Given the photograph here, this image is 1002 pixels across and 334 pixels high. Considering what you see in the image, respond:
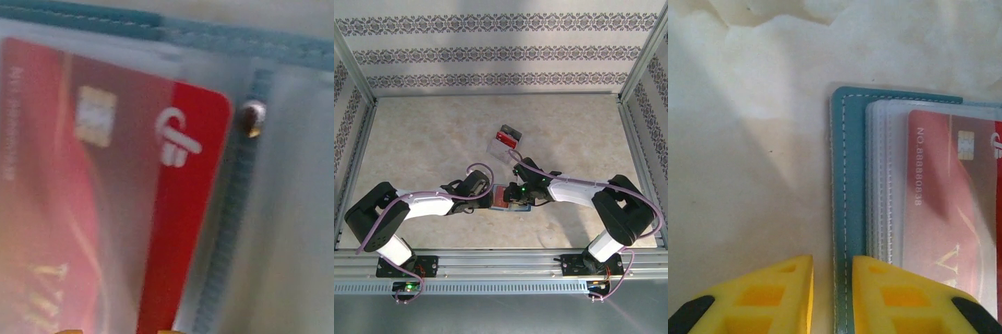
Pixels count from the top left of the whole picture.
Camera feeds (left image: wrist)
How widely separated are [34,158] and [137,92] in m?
0.032

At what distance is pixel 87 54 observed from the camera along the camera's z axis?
0.086 m

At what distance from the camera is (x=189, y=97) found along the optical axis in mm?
76

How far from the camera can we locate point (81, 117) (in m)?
0.088

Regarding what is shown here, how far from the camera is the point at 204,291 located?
0.094 m

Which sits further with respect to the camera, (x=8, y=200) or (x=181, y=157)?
(x=8, y=200)

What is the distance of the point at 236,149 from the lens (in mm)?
85

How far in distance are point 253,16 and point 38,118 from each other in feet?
0.160

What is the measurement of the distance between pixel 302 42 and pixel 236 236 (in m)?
0.039

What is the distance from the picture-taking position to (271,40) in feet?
0.262

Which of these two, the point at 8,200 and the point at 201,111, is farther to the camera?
the point at 8,200

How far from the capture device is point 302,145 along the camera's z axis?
0.268 feet

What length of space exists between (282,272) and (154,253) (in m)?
0.026

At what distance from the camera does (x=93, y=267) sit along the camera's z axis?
0.314 feet

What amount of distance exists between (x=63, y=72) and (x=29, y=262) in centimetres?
5.0

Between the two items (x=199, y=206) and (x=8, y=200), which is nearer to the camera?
(x=199, y=206)

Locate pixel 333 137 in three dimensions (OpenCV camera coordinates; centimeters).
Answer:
(2.9, -0.5, 7.9)

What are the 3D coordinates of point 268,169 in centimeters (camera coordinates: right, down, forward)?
(1.9, 0.1, 8.5)

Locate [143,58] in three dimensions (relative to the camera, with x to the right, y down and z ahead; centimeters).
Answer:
(-0.5, -2.0, 8.2)

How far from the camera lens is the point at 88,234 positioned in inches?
3.71
